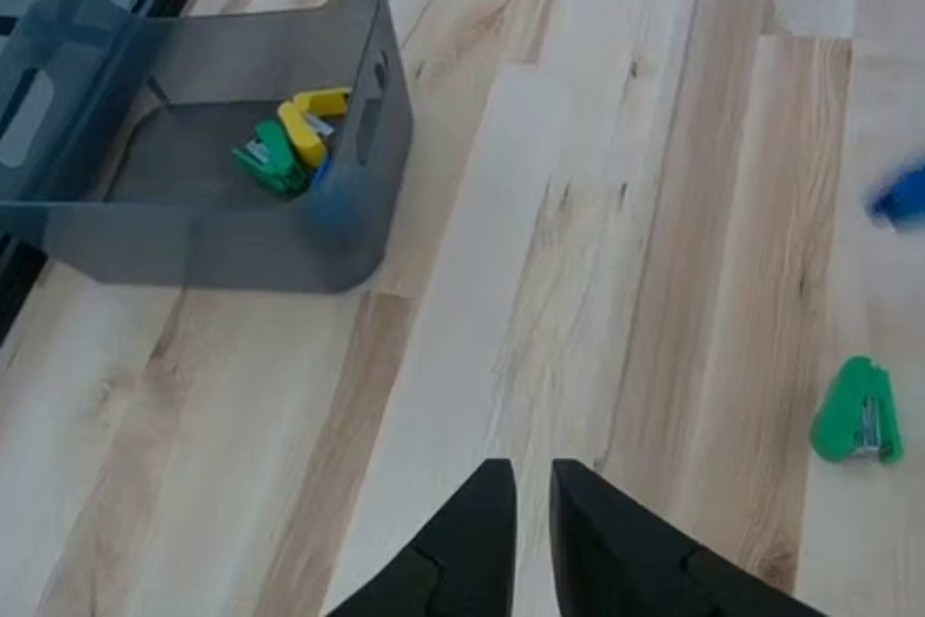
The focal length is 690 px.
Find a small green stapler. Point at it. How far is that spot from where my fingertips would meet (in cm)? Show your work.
Where the fingertips would meet: pixel (534, 487), depth ≈ 11.0 cm
Small green stapler: pixel (856, 410), depth ≈ 25.4 cm
Ahead = object depth - fingertip depth = 25.4 - 11.0 = 14.4 cm
Right of the fingertips ≈ 13.4 cm
Down from the fingertips ≈ -0.3 cm
Straight-line distance = sqrt(ahead^2 + right^2 + down^2) = sqrt(14.4^2 + 13.4^2 + (-0.3)^2) = 19.7 cm
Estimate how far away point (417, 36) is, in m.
0.396
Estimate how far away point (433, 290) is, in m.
0.327
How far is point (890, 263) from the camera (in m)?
0.288
